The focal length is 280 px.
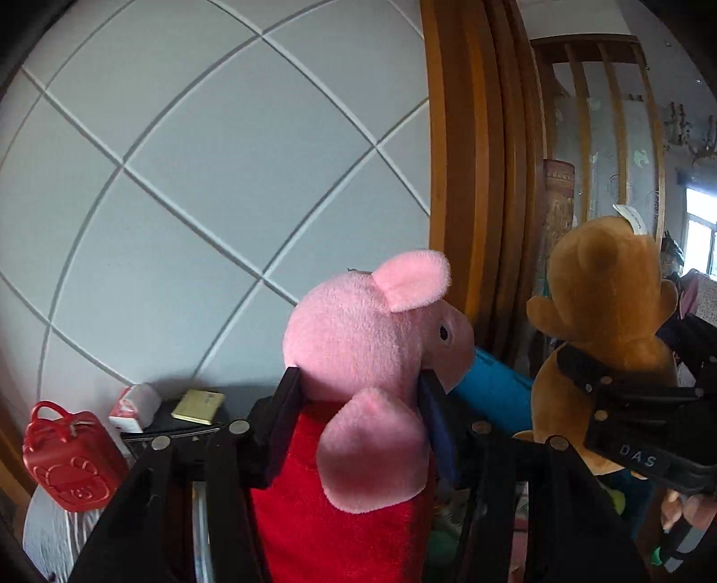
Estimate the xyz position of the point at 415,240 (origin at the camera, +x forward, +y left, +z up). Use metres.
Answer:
(0.758, -0.165, 0.176)

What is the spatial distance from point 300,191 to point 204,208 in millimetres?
215

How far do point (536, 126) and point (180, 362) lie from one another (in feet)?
4.261

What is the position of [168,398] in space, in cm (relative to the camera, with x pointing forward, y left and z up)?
(54.4, 47.7, -24.1)

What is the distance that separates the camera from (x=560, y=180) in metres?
0.823

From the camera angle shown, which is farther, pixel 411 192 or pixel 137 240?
pixel 411 192

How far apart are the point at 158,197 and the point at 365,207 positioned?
0.486 meters

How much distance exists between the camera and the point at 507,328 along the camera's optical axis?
90.4cm

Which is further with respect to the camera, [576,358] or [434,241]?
[434,241]

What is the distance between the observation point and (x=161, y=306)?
0.496 m

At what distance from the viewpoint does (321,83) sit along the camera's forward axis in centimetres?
49.2

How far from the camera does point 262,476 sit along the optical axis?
0.062 metres

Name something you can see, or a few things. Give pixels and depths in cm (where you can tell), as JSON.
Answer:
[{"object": "blue container", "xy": [493, 395], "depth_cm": 50.0}, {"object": "padded headboard", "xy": [202, 180], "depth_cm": 46.1}, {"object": "tissue pack", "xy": [135, 404], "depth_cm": 42.3}, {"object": "red toy case", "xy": [67, 458]}, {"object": "striped bedding", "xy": [45, 538]}, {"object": "red dress", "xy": [343, 542]}]

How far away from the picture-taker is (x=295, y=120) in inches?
19.87

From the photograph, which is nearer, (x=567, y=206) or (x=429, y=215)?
(x=429, y=215)

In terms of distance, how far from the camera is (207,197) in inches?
18.85

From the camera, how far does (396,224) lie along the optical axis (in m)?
0.713

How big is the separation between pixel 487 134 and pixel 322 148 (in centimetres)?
43.5
